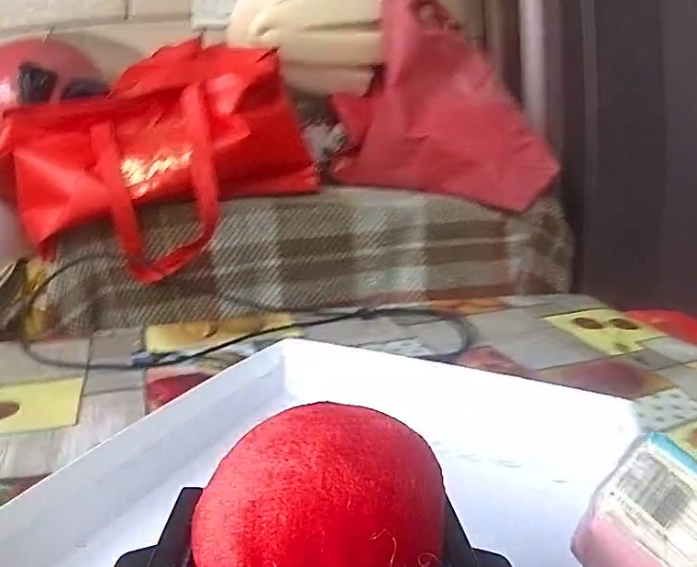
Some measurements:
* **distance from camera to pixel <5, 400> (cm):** 39.1
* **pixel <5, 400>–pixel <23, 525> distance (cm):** 23.9
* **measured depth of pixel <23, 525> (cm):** 19.6
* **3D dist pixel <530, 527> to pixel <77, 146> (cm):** 61.8
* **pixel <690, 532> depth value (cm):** 8.8
